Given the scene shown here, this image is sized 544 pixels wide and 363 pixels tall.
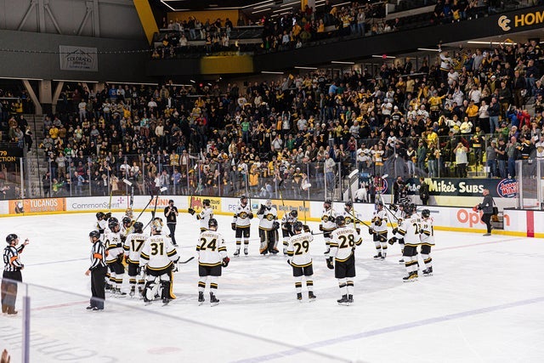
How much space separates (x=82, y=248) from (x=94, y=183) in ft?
38.9

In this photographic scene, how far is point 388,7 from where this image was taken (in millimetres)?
32469

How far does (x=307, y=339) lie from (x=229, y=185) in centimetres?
1938

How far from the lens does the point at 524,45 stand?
25719mm

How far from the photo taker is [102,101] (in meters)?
38.3

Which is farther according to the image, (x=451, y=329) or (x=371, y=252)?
(x=371, y=252)

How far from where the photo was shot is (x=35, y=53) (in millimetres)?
38312

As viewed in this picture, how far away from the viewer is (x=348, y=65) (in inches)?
1459

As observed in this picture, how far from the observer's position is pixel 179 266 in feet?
53.5

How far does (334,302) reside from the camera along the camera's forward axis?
1221 centimetres

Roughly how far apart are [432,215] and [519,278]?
27.6ft

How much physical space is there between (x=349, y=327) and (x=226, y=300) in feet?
9.91

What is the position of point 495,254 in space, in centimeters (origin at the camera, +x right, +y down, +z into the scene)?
(526, 172, 1688)

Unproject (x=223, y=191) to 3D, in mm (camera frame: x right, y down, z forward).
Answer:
(-1989, 415, 29250)

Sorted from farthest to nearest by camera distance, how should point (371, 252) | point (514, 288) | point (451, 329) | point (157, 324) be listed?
point (371, 252) > point (514, 288) > point (451, 329) > point (157, 324)

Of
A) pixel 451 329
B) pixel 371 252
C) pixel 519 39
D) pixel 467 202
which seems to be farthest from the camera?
pixel 519 39

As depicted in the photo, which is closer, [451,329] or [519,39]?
[451,329]

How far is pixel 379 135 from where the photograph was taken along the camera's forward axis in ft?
88.2

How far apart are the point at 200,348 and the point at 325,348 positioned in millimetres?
4582

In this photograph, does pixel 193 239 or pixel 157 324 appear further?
pixel 193 239

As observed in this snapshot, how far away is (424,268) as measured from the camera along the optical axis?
1532 centimetres

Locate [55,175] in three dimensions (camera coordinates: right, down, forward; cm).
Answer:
(-927, -25, 3078)

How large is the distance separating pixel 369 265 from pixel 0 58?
27935 mm
